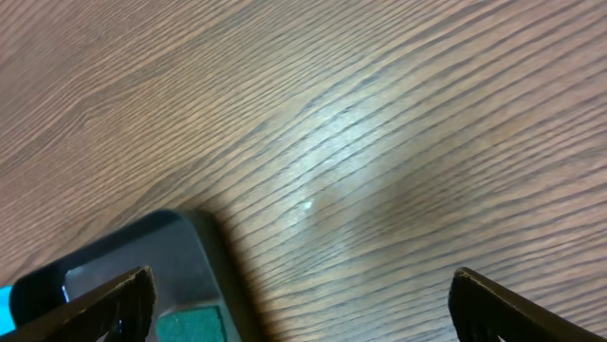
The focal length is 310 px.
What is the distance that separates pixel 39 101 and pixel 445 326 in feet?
1.287

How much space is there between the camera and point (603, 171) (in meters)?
0.187

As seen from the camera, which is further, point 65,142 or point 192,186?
point 65,142

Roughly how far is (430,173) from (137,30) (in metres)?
0.261

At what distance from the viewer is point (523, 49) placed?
19.5 cm

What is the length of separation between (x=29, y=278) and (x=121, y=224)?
0.256 ft

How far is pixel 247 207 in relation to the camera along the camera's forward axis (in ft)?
0.793

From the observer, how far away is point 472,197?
0.204m

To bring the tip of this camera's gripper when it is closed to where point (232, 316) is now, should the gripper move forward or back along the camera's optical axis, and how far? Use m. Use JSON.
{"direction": "forward", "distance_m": 0.115}

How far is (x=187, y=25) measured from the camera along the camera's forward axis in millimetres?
247

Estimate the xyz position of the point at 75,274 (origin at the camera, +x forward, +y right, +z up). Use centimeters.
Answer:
(28.0, -20.7, -9.6)

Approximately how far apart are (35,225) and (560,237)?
0.431m

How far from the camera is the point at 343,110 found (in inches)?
8.73

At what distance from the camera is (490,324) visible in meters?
0.076

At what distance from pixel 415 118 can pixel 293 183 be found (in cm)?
9.9

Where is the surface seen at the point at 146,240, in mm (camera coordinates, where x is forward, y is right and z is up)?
(261, -132, -61)

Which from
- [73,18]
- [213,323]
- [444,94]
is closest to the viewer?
[444,94]

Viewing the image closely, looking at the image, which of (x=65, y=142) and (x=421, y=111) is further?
(x=65, y=142)

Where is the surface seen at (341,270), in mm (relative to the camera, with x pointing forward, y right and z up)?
(227, 30, -74)

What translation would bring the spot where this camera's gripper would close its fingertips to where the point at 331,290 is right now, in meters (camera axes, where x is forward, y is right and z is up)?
(0.134, 0.023, -0.055)

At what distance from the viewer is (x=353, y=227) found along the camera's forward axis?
8.80 inches

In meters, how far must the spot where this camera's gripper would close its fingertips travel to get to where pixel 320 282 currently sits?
0.145

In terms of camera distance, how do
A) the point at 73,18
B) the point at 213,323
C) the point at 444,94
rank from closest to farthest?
the point at 444,94 → the point at 213,323 → the point at 73,18

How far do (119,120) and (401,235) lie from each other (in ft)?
0.822

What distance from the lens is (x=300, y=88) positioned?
8.99 inches

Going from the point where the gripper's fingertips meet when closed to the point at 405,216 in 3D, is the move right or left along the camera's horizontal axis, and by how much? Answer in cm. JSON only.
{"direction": "right", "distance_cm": 7.3}
